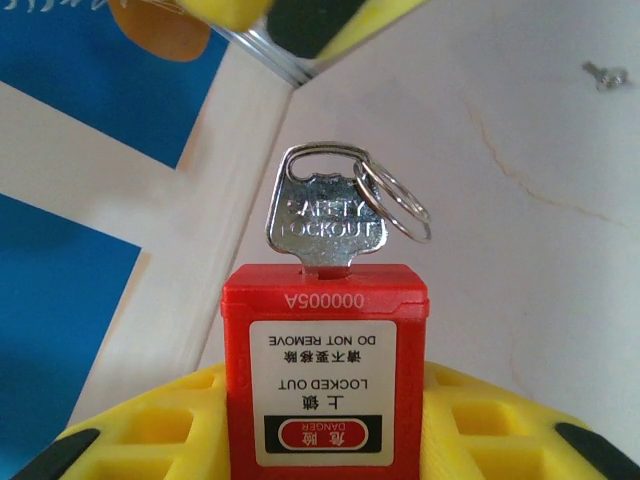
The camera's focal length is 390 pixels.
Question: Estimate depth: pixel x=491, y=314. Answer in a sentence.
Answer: Looking through the camera, pixel x=491, y=314 is about 9.9 inches away.

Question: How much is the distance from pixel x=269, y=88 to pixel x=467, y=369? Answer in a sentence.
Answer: Between pixel x=269, y=88 and pixel x=467, y=369, the distance is 23.3 inches.

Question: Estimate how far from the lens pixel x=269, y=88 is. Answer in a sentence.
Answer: By my estimate, pixel x=269, y=88 is 27.2 inches from the camera.

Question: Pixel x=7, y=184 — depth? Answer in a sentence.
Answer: Along the camera's viewing axis, pixel x=7, y=184 is 17.9 inches out.

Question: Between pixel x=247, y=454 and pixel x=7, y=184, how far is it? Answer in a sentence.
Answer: distance from pixel x=7, y=184 to pixel x=247, y=454 is roughly 20.9 inches

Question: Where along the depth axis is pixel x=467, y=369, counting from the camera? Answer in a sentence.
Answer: By my estimate, pixel x=467, y=369 is 9.8 inches from the camera.

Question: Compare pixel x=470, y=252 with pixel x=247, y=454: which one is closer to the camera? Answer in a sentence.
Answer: Out of pixel x=470, y=252 and pixel x=247, y=454, closest to the camera is pixel x=247, y=454.

